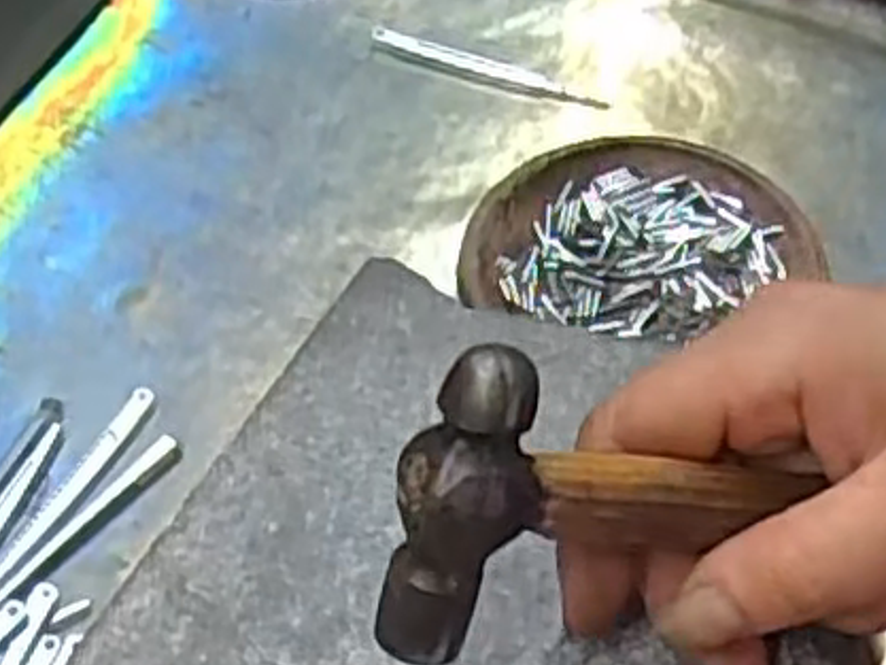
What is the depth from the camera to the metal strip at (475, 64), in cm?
48.3
